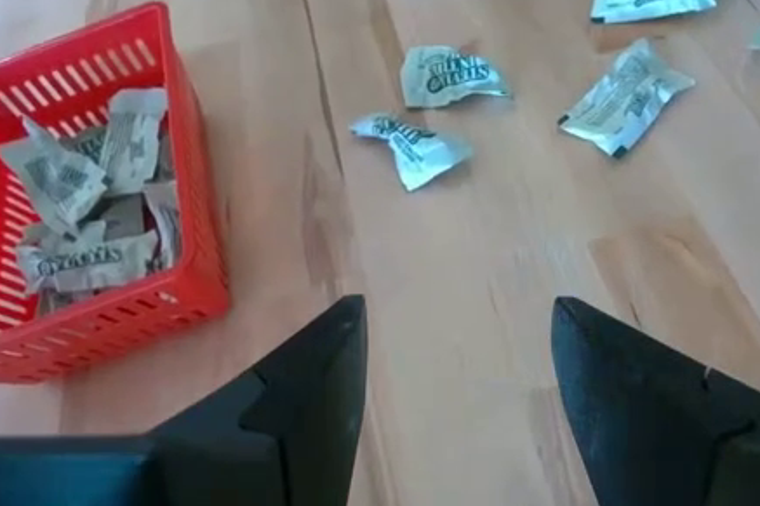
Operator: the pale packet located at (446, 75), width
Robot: 25 mm.
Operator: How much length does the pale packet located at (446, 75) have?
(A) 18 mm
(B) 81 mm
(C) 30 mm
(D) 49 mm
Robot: D
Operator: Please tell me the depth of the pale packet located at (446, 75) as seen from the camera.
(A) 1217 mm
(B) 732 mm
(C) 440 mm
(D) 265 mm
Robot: D
